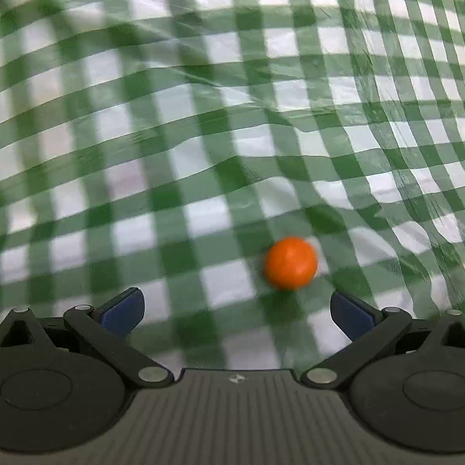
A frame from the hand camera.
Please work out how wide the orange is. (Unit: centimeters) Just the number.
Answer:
3.5
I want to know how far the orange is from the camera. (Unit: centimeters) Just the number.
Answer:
18.3
